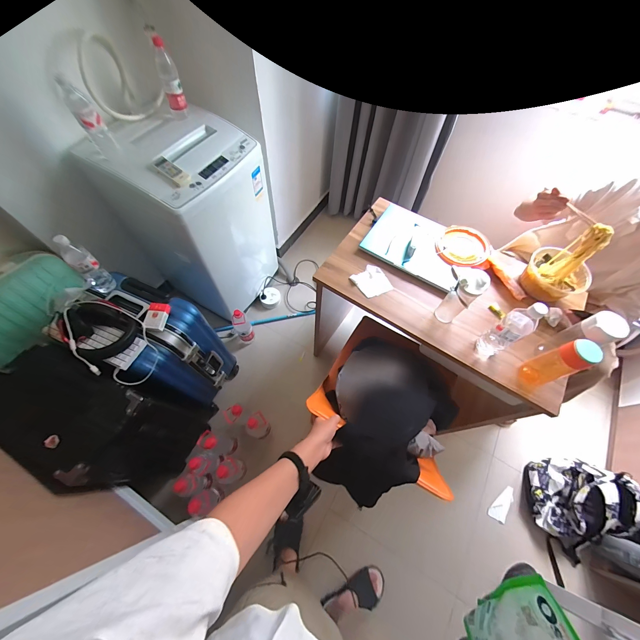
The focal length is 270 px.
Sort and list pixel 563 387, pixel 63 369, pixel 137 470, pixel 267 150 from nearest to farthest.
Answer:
pixel 563 387
pixel 63 369
pixel 137 470
pixel 267 150

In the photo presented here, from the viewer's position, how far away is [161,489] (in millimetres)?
1241

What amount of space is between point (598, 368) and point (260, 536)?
4.057 feet

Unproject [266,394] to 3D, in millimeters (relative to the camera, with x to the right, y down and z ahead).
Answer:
(-303, 419, 1535)

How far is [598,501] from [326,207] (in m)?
2.226

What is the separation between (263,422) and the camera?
1189 mm

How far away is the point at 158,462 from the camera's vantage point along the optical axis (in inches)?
43.16

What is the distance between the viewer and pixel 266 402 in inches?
60.00

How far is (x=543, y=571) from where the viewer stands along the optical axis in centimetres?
122.5

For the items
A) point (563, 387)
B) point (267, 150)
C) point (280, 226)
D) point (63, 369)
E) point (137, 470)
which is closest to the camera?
point (563, 387)

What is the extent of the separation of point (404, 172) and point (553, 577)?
6.956 feet

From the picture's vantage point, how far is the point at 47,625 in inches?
7.91

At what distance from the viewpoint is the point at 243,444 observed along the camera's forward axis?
1353mm

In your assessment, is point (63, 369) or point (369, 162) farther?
point (369, 162)

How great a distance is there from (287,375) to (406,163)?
1396 mm

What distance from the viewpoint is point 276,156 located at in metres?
1.362

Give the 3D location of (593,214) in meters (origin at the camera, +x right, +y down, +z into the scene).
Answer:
(0.934, -0.359, 0.933)

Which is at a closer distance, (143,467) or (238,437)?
(143,467)

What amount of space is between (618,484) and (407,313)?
127.8cm

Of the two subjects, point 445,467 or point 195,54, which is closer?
point 195,54

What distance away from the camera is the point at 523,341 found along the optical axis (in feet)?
2.809

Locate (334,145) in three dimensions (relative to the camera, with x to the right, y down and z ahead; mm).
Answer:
(91, -1085, 1699)

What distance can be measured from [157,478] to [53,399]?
1.727ft
